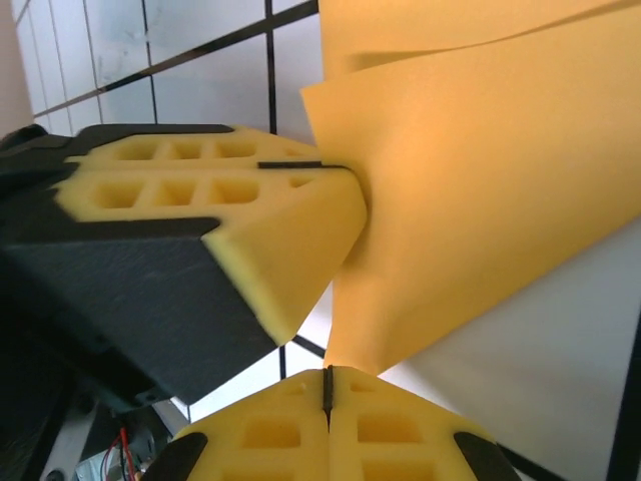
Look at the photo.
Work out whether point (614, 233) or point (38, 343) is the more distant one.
point (38, 343)
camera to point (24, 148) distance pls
10 cm
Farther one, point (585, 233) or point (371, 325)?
point (371, 325)
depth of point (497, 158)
7 cm
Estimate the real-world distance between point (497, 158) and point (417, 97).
2 cm
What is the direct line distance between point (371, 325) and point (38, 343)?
8 cm
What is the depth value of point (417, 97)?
8 cm
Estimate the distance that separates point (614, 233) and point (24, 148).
13 cm
